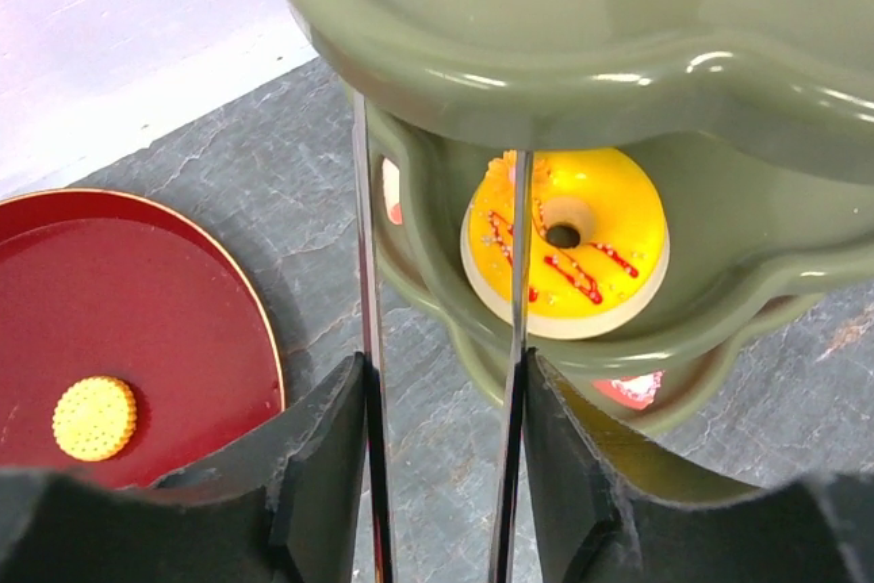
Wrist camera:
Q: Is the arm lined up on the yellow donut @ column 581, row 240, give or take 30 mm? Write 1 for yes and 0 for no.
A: 0
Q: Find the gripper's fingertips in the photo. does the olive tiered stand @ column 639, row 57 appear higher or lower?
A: The olive tiered stand @ column 639, row 57 is higher in the photo.
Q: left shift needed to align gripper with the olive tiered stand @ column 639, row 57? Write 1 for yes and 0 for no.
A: 0
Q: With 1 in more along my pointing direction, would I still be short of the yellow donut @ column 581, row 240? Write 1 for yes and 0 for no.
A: 1
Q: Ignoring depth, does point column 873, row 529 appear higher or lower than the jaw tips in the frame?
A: Point column 873, row 529 is lower in the frame.
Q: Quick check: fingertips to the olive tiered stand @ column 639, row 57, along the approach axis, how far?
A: Still 0.8 cm.
